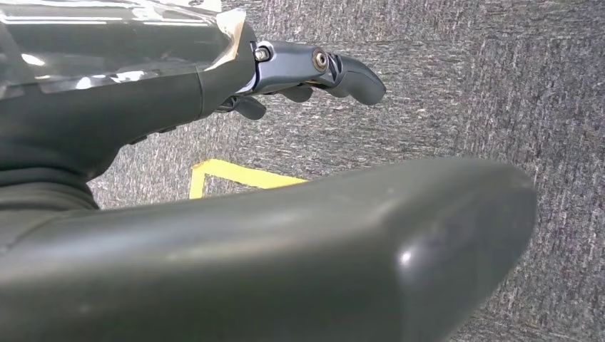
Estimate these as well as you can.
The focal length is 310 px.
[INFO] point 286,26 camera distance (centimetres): 52.5
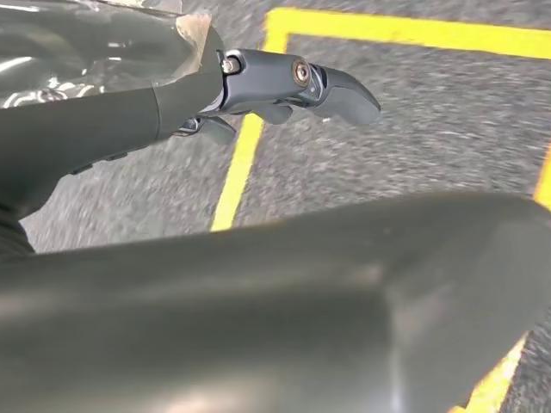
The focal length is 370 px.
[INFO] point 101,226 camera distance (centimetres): 60.2
